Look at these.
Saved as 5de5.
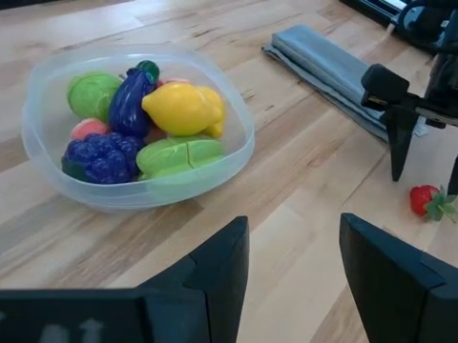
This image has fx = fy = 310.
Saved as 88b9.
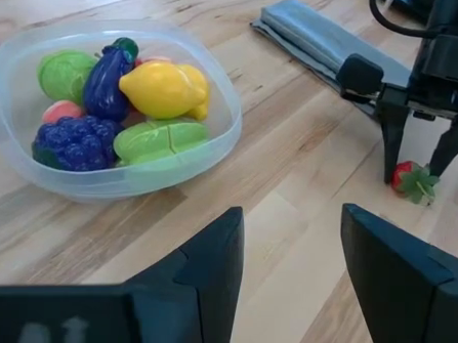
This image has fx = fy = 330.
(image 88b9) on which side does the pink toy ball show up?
left
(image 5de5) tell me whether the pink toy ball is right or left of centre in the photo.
left
